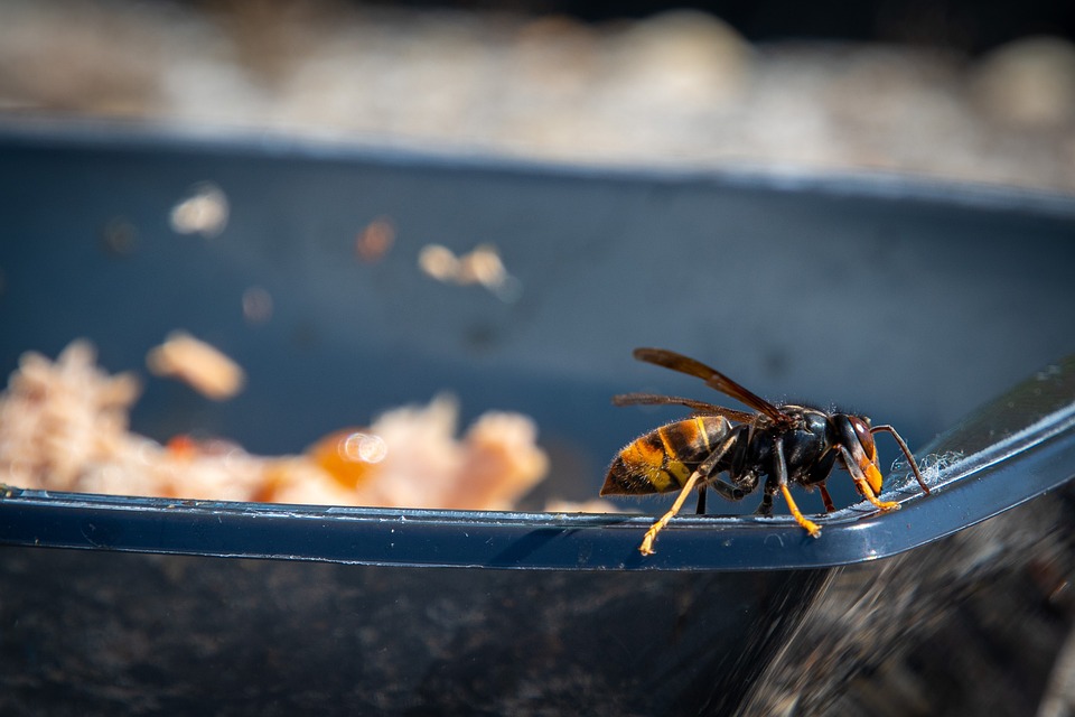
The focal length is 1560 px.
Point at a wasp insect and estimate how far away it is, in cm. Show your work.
Position in the image: (745, 449)
Endpoints: (619, 452), (917, 465)
Apparent size = sqrt((917 - 619)^2 + (465 - 452)^2) = 298 px
Real size: about 2.5 cm
Depth = focal length * real size / apparent size = 1560 * 2.5 / 298 = 13.1 cm
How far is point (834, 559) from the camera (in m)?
0.113
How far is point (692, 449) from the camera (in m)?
0.133
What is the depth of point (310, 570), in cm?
11.8
